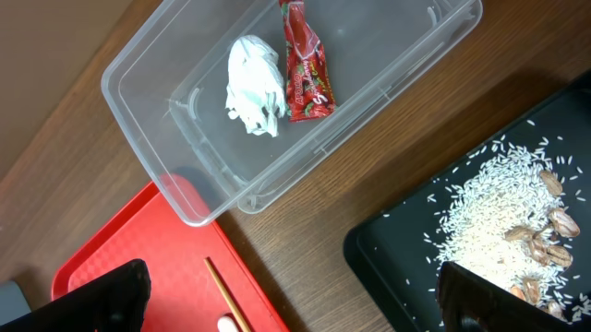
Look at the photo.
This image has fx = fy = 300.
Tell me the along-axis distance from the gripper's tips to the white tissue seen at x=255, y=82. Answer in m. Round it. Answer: 0.25 metres
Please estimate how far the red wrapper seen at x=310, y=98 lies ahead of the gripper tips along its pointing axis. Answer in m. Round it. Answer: 0.24 metres
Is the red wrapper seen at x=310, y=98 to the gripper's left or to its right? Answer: Right
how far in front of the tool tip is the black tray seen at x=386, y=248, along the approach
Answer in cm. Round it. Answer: 17 centimetres
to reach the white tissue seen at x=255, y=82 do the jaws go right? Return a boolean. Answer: False
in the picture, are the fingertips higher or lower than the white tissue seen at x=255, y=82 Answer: Lower
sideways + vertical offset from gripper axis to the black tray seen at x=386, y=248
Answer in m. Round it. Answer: 0.09 metres to the right and 0.13 metres down
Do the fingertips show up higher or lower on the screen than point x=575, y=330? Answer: Higher
